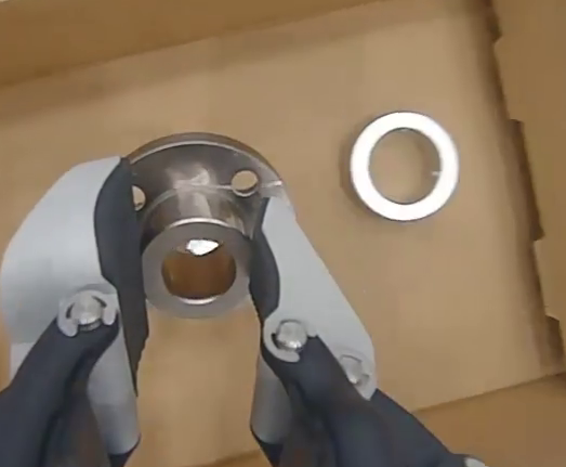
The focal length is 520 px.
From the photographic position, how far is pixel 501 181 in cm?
27.7

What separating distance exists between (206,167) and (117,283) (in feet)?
0.143

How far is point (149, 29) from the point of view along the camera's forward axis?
21.4 centimetres

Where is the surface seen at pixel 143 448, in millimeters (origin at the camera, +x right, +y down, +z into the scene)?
(-67, 105, 247)

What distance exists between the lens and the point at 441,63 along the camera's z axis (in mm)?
266

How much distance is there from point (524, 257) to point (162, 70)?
0.652 feet

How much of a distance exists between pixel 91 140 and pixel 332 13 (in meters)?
0.130

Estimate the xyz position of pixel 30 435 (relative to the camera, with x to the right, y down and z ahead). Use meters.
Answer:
(-0.037, 0.030, 0.072)

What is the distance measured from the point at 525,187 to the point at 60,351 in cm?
25.2

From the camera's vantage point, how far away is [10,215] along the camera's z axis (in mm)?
225

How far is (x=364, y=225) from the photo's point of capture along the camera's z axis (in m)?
0.264

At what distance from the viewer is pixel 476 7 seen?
26.8 cm

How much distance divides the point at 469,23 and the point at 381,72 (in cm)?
5.0

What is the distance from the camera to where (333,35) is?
0.253 meters

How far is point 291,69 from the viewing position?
9.83 inches

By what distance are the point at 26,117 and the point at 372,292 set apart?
18.7 centimetres

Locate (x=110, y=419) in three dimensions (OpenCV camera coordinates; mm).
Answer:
(-32, 36, 96)

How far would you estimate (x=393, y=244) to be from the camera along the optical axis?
10.54 inches
